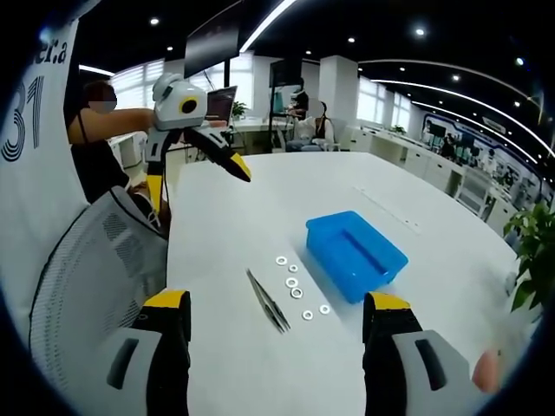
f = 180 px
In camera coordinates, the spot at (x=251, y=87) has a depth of 357.5 cm.
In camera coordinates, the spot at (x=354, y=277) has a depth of 22.6 cm.
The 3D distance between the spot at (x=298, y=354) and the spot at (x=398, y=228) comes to 39.8 cm.
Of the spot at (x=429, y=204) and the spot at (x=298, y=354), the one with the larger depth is the spot at (x=429, y=204).
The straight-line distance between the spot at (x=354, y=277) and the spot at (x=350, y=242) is 14.6 cm.
